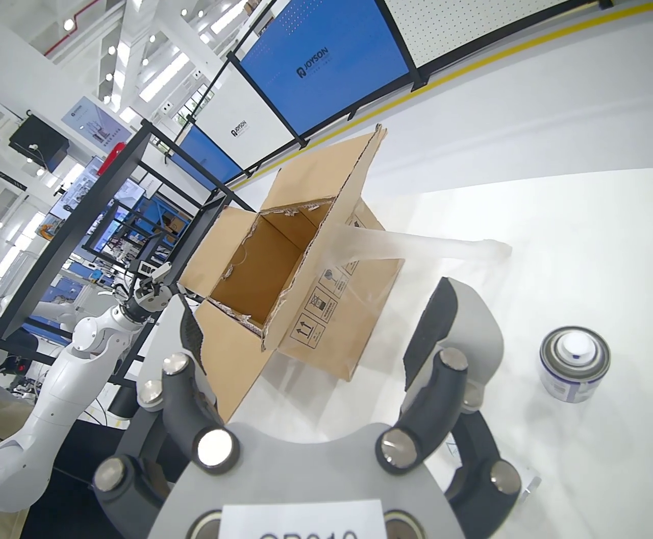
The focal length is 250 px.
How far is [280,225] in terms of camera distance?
56.8 centimetres

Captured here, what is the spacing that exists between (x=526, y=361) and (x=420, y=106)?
201.1 cm

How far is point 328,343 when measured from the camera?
13.22 inches

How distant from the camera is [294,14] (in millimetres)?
1769

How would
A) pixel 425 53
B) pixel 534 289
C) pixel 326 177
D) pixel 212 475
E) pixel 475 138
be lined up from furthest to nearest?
pixel 425 53 > pixel 475 138 > pixel 326 177 > pixel 534 289 > pixel 212 475

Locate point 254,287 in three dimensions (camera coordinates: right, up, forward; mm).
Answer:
(-160, -48, 595)

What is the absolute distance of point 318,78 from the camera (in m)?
2.18

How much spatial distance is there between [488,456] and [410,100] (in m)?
2.32

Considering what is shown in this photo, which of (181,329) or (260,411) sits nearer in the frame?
(181,329)

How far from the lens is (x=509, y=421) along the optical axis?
9.47 inches

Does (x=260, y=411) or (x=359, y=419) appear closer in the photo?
(x=359, y=419)

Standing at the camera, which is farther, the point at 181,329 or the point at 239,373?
the point at 239,373

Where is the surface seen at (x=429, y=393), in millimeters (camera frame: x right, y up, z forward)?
(32, -37, 71)

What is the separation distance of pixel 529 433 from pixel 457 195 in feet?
1.14

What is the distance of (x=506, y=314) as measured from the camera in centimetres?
28.9

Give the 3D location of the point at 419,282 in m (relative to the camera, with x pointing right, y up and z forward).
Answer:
(0.156, -0.023, 0.388)

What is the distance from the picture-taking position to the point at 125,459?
6.6cm

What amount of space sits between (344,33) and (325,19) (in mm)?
179

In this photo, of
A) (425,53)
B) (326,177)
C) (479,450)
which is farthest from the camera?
(425,53)

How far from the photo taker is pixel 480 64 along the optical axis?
4.913 ft

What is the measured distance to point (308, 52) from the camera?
6.574 ft

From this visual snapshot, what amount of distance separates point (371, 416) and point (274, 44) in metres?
2.79

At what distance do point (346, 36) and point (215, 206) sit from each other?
1.86 m
